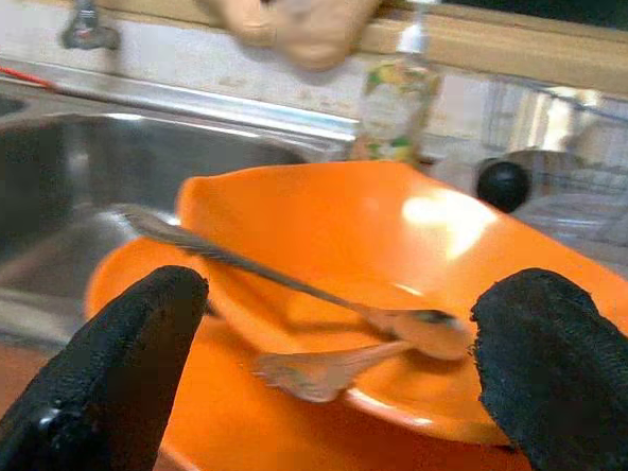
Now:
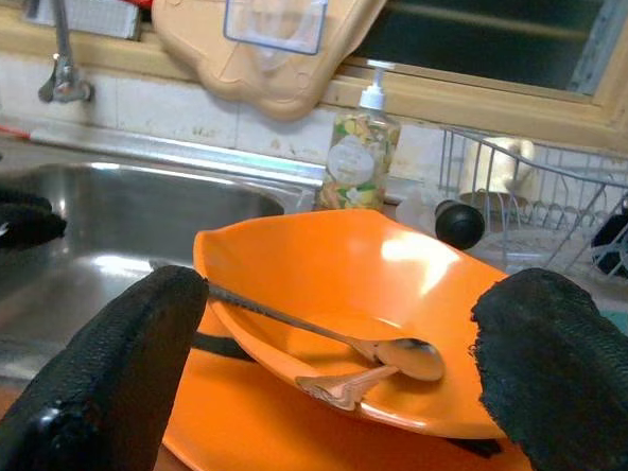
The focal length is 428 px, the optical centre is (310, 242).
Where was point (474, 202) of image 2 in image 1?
[524, 161]
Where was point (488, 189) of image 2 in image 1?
[541, 147]
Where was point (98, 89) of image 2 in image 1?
[123, 36]
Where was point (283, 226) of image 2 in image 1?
[291, 176]
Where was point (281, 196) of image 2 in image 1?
[307, 151]
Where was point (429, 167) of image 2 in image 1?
[474, 123]
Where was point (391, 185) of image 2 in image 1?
[431, 142]
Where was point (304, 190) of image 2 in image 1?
[334, 146]
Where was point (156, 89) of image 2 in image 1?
[181, 35]
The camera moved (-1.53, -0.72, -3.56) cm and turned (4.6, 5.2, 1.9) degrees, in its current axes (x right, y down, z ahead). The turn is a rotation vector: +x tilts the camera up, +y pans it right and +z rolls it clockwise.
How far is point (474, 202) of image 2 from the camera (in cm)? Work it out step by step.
Same point in image 1: (524, 161)
Lens distortion: small
With the camera's turn undone = (524, 161) rotated by (-4.6, -5.2, -1.9) degrees = (473, 193)
Disparity in y = 193 - 202 = -9 px, too small to triangulate
Depth ≈ 53.3 cm
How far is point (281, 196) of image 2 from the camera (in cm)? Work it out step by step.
Same point in image 1: (307, 151)
Lens distortion: small
With the camera's turn undone = (307, 151) rotated by (-4.6, -5.2, -1.9) degrees = (266, 187)
Disparity in x = 266 - 281 = -15 px
Pixels from centre = 266 - 310 = -44 px
Depth = (focal length × move right - pixels from centre × move ahead) / disparity = (428 × (-1.53) - (-44) × (-3.56)) / (-15) = (-654.84 - 156.64) / (-15) = -811.48 / (-15) = 54.1 cm
